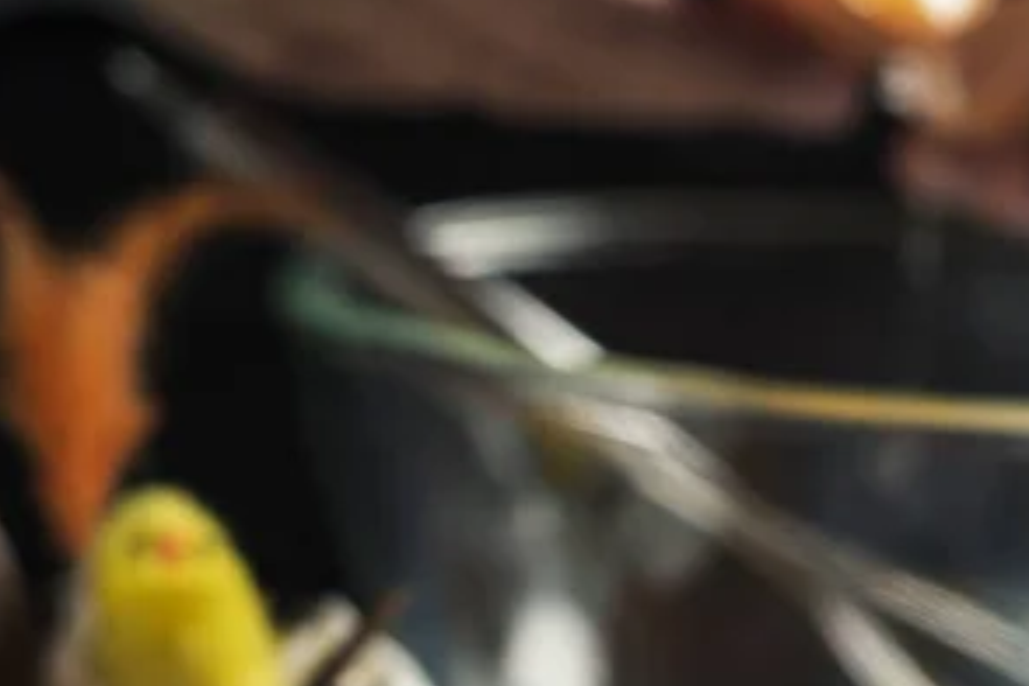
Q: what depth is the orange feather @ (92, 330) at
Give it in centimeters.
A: 87.0 cm
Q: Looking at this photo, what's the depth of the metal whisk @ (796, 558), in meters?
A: 0.847 m
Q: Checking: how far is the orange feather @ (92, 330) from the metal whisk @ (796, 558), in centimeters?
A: 14.1 cm
